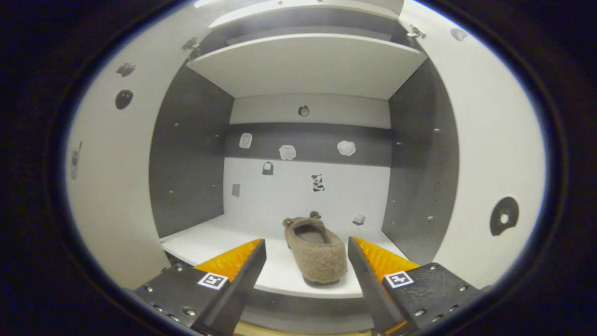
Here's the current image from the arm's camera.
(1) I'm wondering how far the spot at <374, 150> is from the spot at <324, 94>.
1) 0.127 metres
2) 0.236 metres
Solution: 2)
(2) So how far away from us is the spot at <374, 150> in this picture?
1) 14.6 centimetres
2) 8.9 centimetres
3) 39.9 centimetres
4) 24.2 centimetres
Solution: 3)
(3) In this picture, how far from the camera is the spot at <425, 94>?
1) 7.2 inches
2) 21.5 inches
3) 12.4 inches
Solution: 1)
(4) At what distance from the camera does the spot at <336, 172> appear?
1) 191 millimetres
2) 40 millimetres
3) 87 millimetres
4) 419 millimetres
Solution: 4)
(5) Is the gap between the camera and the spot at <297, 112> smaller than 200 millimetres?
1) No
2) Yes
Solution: 1)
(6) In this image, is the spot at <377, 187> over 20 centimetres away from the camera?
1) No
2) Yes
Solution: 2)
